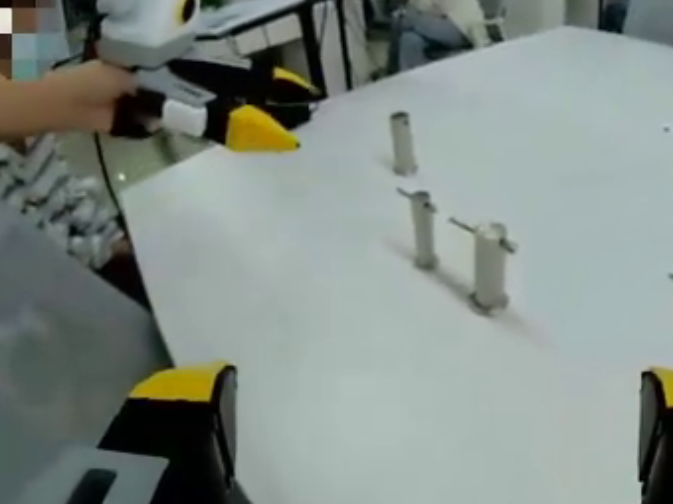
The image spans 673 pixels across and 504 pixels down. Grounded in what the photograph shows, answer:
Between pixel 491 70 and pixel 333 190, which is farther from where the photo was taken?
pixel 491 70

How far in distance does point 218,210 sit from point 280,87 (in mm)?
161

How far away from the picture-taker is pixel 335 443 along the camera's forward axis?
22.1cm

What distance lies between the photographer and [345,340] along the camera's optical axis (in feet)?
0.92

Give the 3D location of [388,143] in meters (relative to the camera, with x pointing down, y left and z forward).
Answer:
(-0.132, -0.062, 0.496)

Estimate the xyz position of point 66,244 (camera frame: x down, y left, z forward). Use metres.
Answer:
(0.007, 0.523, 0.686)

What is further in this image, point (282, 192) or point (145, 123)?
point (282, 192)

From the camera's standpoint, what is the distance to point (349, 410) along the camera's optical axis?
9.32 inches

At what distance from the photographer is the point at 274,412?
0.24 m

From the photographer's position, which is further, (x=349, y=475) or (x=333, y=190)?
(x=333, y=190)

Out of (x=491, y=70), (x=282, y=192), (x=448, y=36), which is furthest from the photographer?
(x=448, y=36)

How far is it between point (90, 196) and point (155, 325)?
0.72 m

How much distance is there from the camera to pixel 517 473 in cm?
18.1

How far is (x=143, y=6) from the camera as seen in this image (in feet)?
0.79

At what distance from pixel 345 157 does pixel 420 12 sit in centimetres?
200.2

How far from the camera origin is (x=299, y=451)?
22.1cm

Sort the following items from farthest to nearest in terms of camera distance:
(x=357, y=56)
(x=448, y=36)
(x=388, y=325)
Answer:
1. (x=357, y=56)
2. (x=448, y=36)
3. (x=388, y=325)

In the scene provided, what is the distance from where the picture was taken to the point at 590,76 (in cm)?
58.5

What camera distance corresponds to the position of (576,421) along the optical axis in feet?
0.63

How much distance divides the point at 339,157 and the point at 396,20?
1984mm

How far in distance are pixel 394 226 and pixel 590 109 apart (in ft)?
1.18

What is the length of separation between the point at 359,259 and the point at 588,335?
184 mm

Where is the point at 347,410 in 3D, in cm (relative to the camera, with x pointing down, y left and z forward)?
(9.4, -0.3, 23.7)
